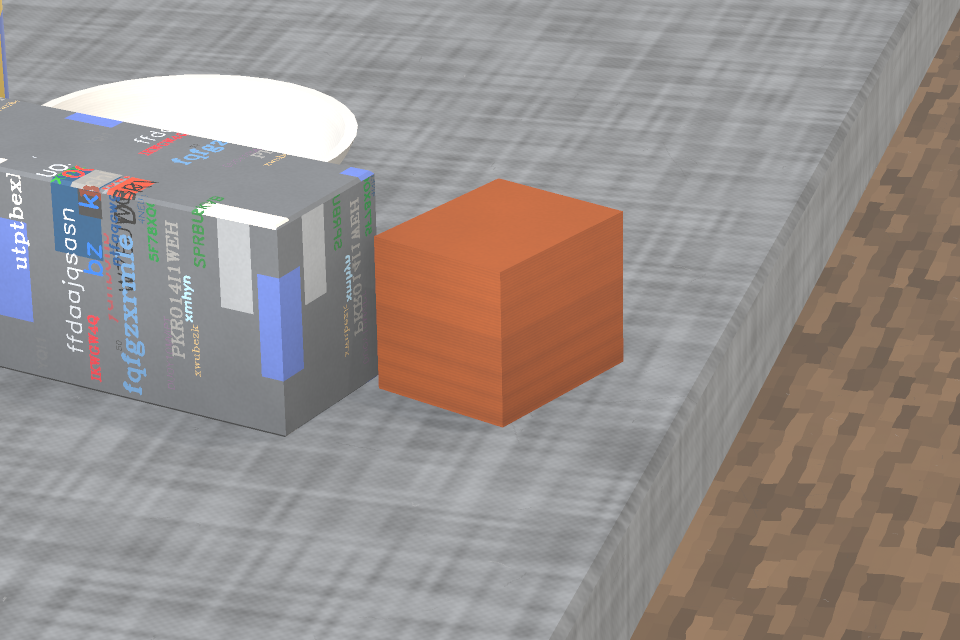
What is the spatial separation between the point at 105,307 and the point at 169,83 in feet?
0.485

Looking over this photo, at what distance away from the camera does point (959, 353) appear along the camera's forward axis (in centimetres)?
308.2

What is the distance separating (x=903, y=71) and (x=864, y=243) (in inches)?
92.31

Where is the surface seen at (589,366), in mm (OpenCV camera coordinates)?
(24, 10, 764)

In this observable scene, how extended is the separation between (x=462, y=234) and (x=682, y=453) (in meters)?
0.066

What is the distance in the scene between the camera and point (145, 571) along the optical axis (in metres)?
0.686

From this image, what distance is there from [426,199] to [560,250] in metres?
0.126

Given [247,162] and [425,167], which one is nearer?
[247,162]

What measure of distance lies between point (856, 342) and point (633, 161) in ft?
7.350

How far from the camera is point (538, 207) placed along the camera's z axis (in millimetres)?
763

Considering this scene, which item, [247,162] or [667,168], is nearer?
[247,162]

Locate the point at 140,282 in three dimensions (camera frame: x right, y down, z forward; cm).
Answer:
(-7.2, -0.8, 74.6)

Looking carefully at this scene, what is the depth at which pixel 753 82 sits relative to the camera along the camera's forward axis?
94.2cm

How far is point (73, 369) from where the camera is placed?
2.510 feet

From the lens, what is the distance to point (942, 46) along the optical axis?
12.609 ft

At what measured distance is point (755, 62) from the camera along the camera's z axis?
0.957 meters

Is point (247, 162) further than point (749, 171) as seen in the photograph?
No

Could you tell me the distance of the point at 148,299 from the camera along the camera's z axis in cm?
74.7

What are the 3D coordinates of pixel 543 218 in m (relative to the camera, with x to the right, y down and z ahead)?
(0.014, -0.022, 0.757)

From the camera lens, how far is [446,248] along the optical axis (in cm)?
74.2
